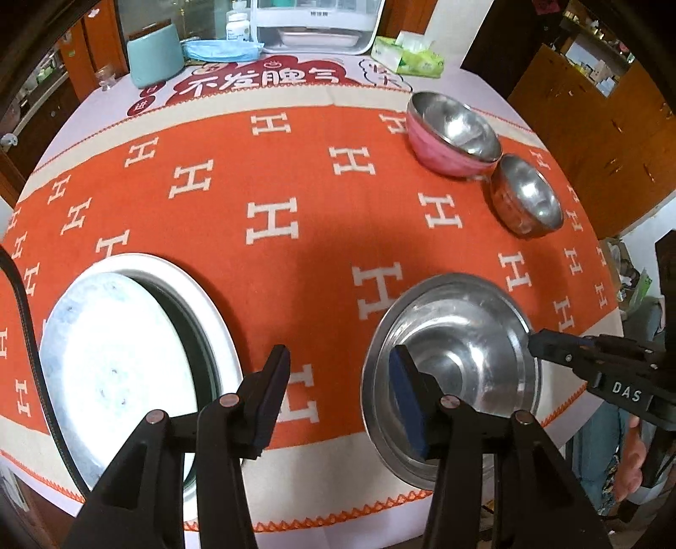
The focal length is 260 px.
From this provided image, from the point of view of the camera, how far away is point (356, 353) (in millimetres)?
193

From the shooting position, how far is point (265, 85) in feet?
1.002

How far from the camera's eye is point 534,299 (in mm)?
240

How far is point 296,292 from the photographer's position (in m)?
0.201

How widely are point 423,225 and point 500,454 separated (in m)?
0.220

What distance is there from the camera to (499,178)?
0.229 m

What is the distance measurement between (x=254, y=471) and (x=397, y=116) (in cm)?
44.3

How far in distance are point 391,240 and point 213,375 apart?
0.184m

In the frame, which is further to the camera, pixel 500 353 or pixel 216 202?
pixel 216 202

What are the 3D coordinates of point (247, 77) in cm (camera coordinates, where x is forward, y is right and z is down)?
(31.2, -14.8, -34.9)

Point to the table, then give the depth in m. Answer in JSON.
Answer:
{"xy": [296, 237], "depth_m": 0.217}

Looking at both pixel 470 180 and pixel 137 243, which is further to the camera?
pixel 470 180

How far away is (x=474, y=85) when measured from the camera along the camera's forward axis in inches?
17.93

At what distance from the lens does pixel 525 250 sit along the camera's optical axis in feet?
0.861

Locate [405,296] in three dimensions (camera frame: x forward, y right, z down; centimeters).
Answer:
(16.0, 4.4, 0.6)

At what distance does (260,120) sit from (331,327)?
265 millimetres

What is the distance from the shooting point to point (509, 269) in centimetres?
24.7

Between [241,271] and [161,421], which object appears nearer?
[161,421]
